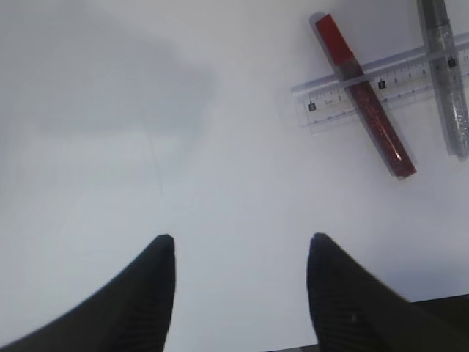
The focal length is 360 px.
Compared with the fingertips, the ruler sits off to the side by 11.1 centimetres to the right.
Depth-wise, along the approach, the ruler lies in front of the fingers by 15.7 centimetres.
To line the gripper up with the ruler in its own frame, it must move 3.8 centimetres up.
